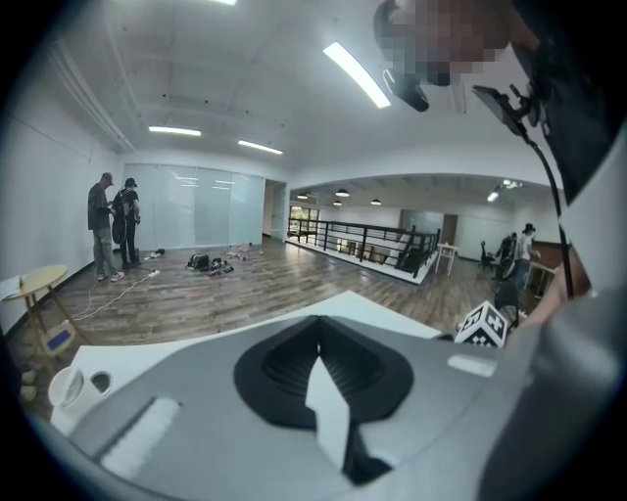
between the spot at (293, 272) and the spot at (275, 211) which is further from camera
Options: the spot at (293, 272) | the spot at (275, 211)
=> the spot at (275, 211)
The spot at (339, 285) nearer to the lens than the spot at (345, 134)?
Options: No | Yes
=> Yes
What distance is the spot at (281, 142) from the camera at?
Options: 7.52 meters | 4.09 meters
=> 4.09 meters
Camera-to-spot at (272, 143) range?
Options: 2.59 meters | 1.64 meters | 4.09 meters | 6.46 meters
=> 4.09 meters
